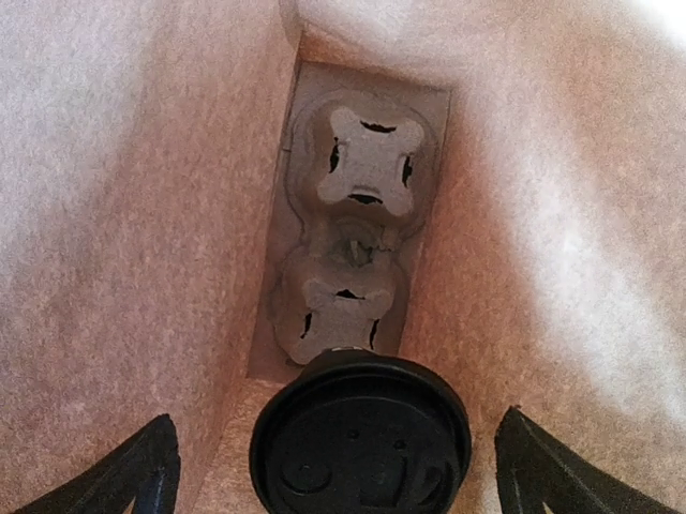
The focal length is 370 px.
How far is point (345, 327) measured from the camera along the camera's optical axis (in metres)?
0.201

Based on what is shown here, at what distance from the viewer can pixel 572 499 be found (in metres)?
0.054

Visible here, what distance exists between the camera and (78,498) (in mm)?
50

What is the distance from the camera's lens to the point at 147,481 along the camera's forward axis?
7.4cm

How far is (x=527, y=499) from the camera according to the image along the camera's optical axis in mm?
74

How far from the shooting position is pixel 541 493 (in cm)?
6.6

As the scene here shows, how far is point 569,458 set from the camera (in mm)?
63

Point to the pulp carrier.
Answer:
(353, 214)

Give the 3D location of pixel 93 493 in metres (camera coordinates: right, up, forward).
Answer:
(-0.048, -0.048, 0.053)

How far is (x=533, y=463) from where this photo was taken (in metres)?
0.072
